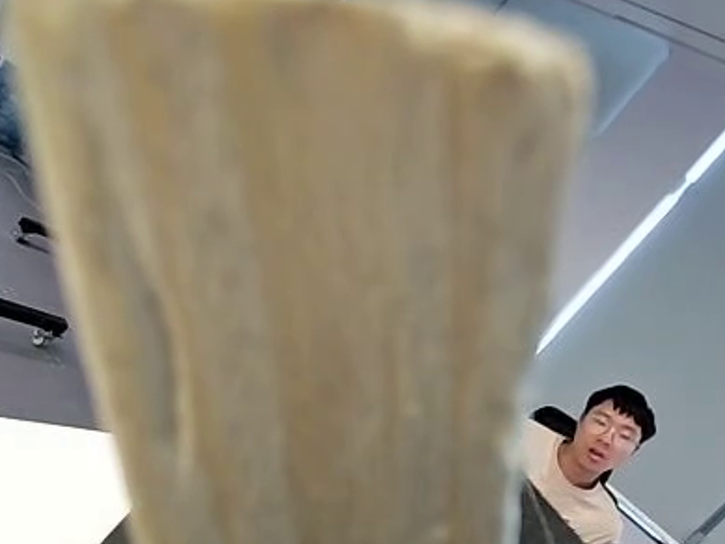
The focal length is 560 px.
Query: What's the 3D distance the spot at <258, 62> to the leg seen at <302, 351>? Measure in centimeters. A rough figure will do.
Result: 2
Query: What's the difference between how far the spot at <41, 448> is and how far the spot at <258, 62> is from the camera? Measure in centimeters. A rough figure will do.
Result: 45
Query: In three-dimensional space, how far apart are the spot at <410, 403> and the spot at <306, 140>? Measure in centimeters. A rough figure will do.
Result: 2
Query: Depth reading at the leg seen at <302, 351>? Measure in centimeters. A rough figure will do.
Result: 5
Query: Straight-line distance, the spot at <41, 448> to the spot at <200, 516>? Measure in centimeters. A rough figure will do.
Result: 54
